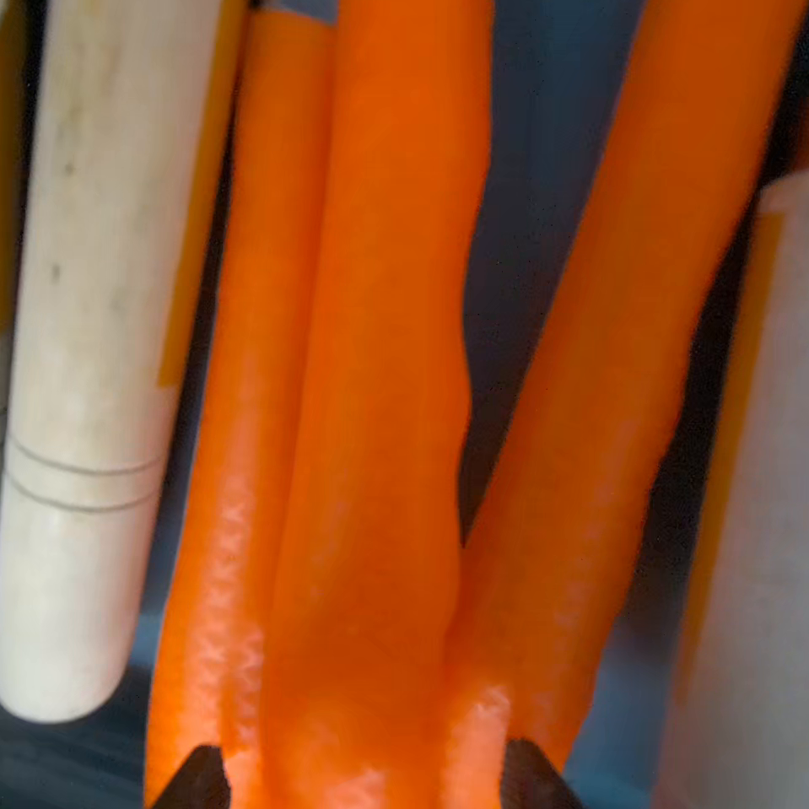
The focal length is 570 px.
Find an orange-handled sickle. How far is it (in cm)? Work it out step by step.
Pixel: (587, 402)
Endpoints: (526, 377), (675, 423)
Apparent span = √((675 − 526)² + (423 − 377)²) = 156 px
Real span ≈ 2.1 cm
Depth = focal length × real span / apparent span = 570 × 2.1 / 156 = 7.7 cm
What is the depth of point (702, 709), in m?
0.081
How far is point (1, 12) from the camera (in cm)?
7.0
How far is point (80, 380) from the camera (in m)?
0.080
